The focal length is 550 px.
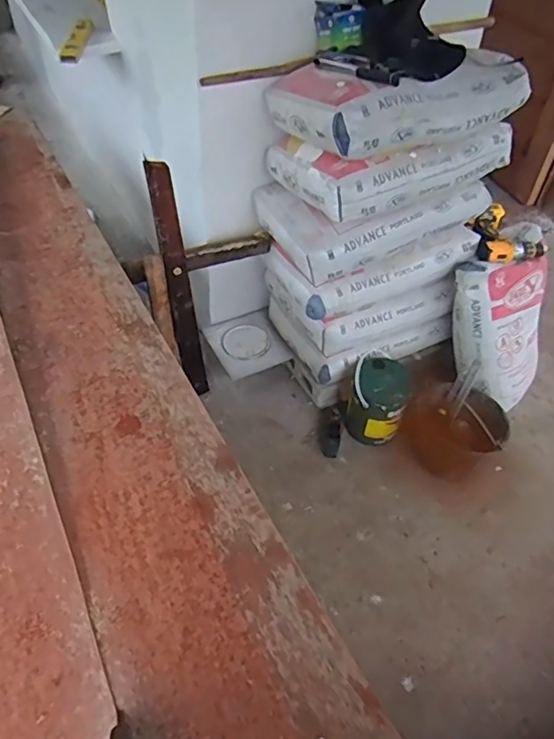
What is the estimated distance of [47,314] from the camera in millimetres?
1293

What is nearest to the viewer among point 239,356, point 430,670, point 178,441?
point 178,441

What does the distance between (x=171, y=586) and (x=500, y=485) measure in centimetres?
108.7

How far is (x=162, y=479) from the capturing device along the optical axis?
0.98 m

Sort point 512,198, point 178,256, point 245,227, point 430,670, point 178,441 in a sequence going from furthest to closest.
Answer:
point 512,198
point 245,227
point 178,256
point 430,670
point 178,441

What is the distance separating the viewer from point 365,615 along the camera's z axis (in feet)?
4.43

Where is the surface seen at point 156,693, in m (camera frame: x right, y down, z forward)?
(-0.158, 0.427, 0.738)

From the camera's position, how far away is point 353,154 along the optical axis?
47.02 inches

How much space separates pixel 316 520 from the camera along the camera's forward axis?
152.8 centimetres

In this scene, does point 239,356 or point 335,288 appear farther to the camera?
point 239,356

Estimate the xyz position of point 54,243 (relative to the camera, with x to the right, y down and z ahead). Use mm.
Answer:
(-606, -343, 1515)

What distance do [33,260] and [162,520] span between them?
2.858 feet

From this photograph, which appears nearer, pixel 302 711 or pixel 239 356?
pixel 302 711

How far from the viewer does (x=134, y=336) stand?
124.7cm

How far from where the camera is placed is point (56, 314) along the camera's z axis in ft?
4.25

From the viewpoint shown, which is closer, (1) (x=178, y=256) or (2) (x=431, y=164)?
(2) (x=431, y=164)

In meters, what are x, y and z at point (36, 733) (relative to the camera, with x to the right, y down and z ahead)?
(-0.300, 0.454, 0.703)

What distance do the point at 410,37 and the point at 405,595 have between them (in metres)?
1.30

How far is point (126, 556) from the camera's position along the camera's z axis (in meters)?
0.88

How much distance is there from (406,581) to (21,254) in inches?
51.44

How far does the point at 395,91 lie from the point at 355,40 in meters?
0.21

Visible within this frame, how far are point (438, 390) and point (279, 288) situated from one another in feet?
1.83

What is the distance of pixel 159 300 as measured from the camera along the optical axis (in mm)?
1467
